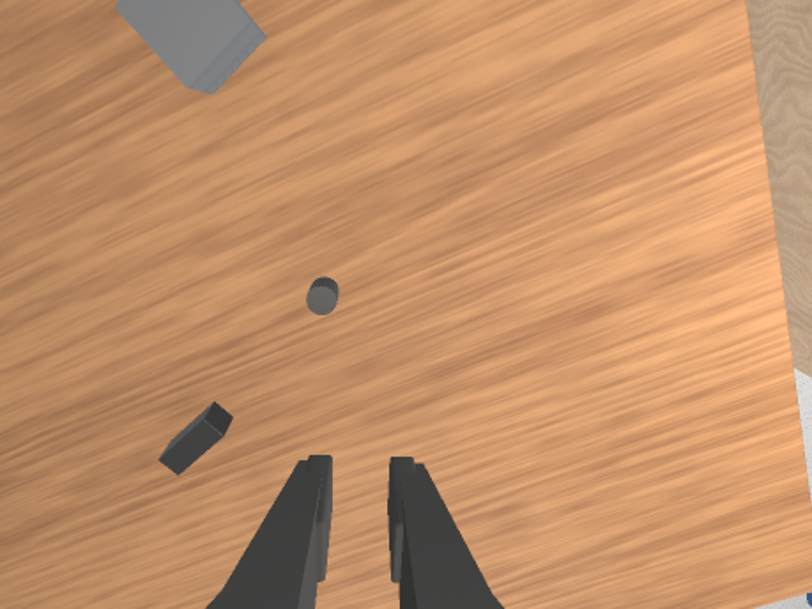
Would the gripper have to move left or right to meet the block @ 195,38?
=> Left
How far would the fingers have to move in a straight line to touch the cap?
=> 0.205 m
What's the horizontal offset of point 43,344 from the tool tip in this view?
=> Left: 0.235 m
